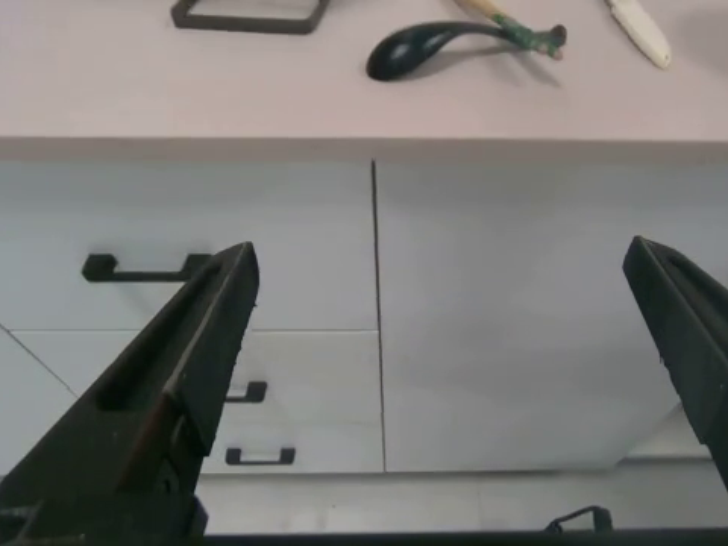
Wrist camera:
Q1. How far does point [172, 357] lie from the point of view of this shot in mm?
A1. Roughly 92 mm.

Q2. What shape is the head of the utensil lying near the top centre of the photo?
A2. It is a rounded oval.

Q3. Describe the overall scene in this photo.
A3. A gripper with two dark jaws faces a pale countertop above white cabinets and drawers with black handles. A dark spoon and a few other items, including a white-handled or white utensil, lie on the counter. The light-coloured floor is visible at the bottom.

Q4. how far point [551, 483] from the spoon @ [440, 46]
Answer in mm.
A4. Roughly 821 mm.

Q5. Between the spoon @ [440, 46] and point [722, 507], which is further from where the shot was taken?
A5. Point [722, 507].

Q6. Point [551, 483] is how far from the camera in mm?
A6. Roughly 884 mm.

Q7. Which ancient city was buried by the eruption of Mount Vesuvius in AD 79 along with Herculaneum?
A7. Pompeii was buried along with Herculaneum.

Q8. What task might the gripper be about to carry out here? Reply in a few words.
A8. Possibly opening a drawer or cabinet

